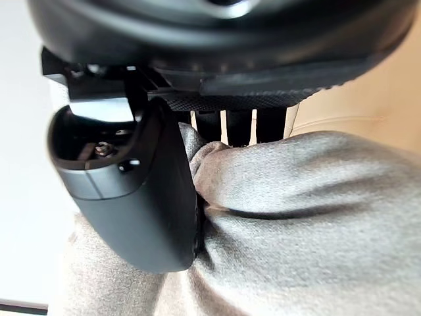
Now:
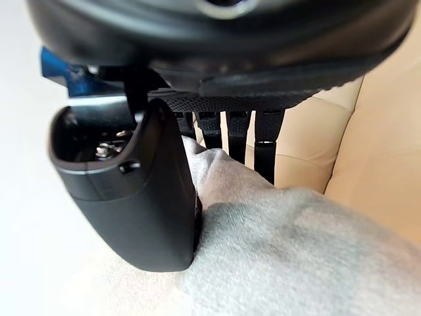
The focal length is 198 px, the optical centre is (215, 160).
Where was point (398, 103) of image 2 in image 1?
hidden
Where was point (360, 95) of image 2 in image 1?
hidden
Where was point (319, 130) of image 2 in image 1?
hidden
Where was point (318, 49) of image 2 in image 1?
on the gripper
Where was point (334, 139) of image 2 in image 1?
hidden
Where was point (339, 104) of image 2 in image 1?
hidden
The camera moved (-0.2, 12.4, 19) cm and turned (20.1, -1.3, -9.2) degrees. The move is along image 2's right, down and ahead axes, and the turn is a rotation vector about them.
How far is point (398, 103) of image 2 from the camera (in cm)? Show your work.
In image 1: hidden, so can't triangulate
Estimated depth ≈ 34.0 cm
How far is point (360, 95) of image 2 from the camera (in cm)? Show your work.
In image 1: hidden, so can't triangulate
Estimated depth ≈ 46.0 cm
